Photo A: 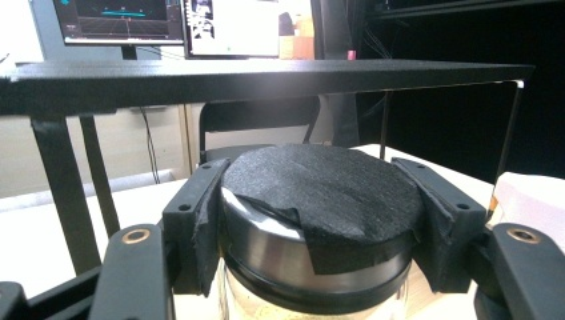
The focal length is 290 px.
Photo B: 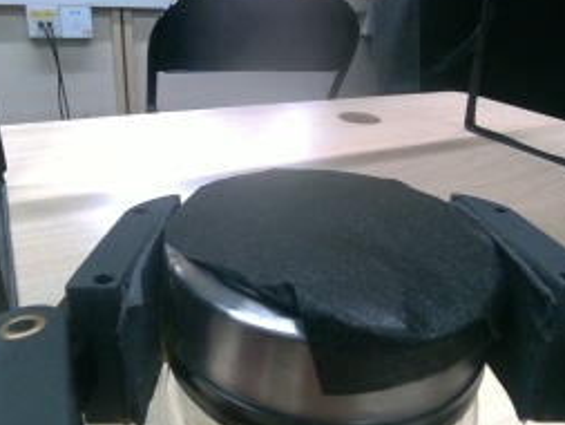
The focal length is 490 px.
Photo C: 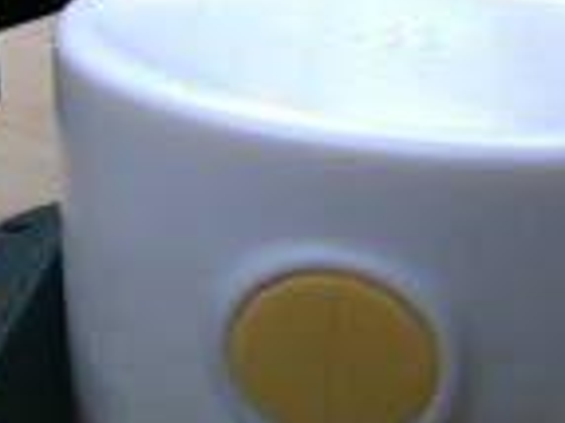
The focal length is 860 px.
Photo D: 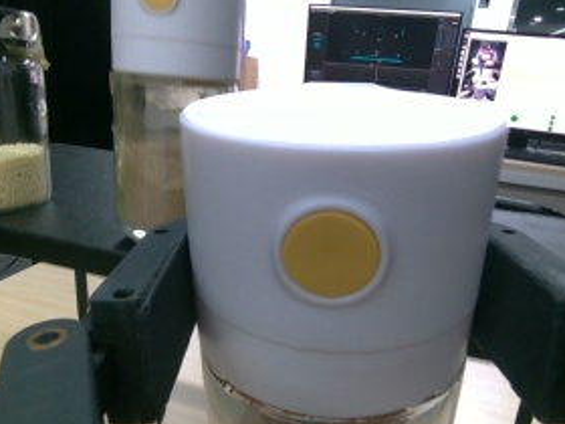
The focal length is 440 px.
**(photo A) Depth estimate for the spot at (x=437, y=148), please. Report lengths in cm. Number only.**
141.6

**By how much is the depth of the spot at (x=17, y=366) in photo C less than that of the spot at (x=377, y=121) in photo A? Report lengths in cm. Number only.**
152.8

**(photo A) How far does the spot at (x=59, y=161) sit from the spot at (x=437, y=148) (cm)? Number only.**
154.7

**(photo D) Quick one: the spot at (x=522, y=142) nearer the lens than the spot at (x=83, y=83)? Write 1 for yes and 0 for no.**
0

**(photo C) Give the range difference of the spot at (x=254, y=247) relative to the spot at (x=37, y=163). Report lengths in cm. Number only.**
-29.2

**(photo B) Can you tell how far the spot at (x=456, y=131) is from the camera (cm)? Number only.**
53.2

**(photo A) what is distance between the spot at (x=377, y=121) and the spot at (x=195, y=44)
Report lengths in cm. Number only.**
114.4

